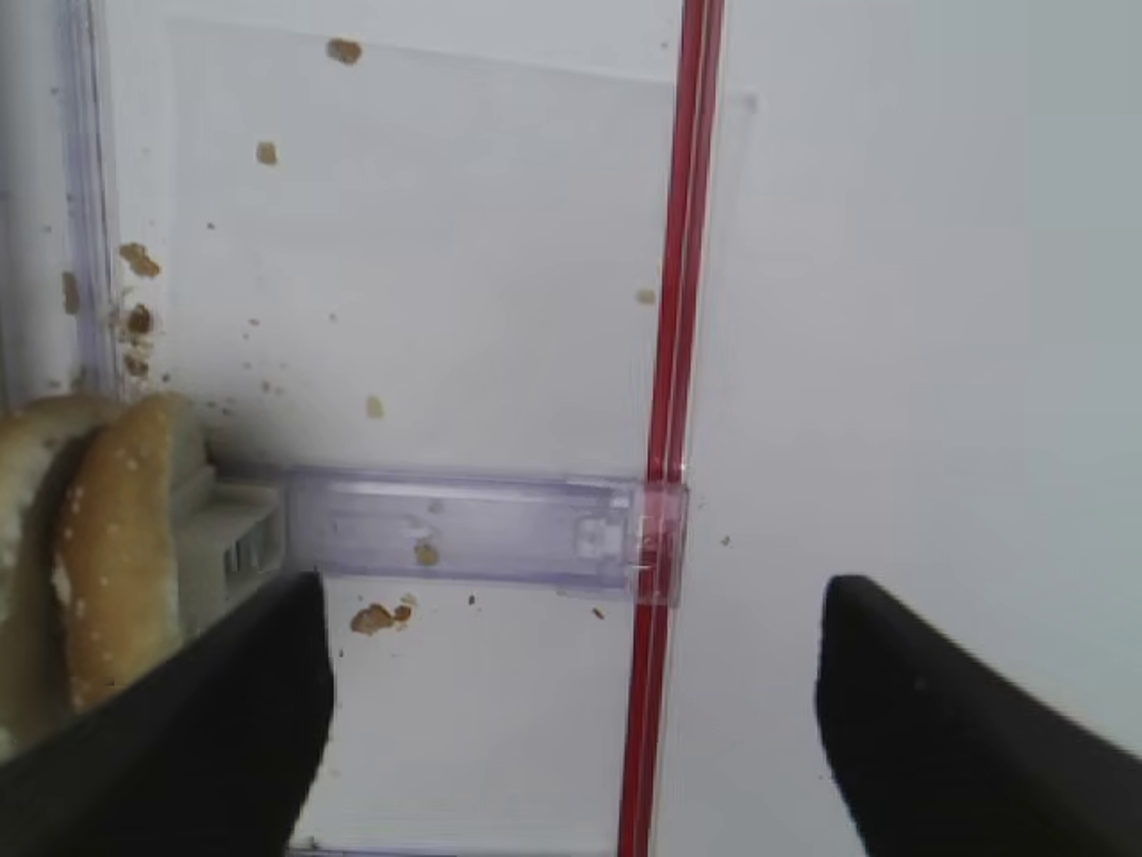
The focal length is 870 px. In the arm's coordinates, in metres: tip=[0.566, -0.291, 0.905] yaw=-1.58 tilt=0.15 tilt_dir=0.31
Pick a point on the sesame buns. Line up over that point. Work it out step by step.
Sesame buns: pixel (90, 536)
Where the gripper would land: (593, 404)
Gap right in the image ≈ -0.102 m
Gap up in the image ≈ -0.011 m
Image right, in the arm's axes = (cos(yaw), sin(yaw)) = (cos(-1.58), sin(-1.58)) = (-0.009, -1.000)
Image up, in the arm's axes = (-sin(yaw), cos(yaw)) = (1.000, -0.009)
Move = gap right × image right + gap up × image up = -0.102 × (-0.009, -1.000) + (-0.011) × (1.000, -0.009) = (-0.010, 0.102) m
Target = tip + move = (0.566, -0.291) + (-0.010, 0.102) = (0.556, -0.189) m
Length of the move = √((-0.010)² + 0.102²) = 0.102 m
Already lined up (within 0.02 m)? 0.102 ≥ 0.02, so no
